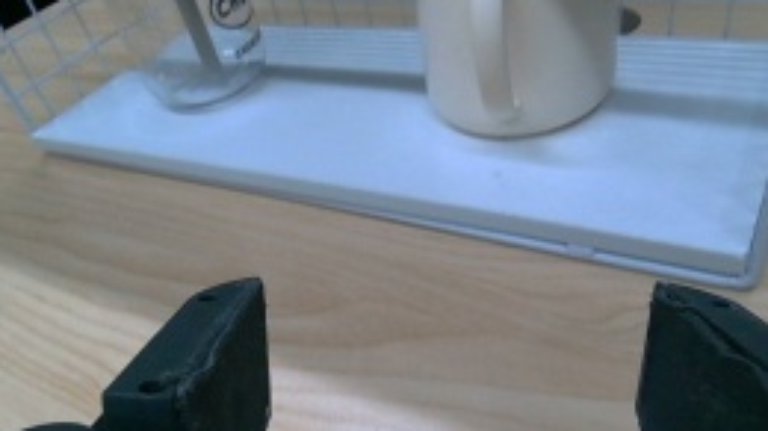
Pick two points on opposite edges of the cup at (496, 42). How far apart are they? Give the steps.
Physical span ~ 7.7 cm
Endpoints: (423, 42), (612, 42)
Span in pixels = 612 - 423 = 189 px
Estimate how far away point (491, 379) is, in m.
0.211
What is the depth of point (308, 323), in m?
0.247
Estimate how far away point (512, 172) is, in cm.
26.2
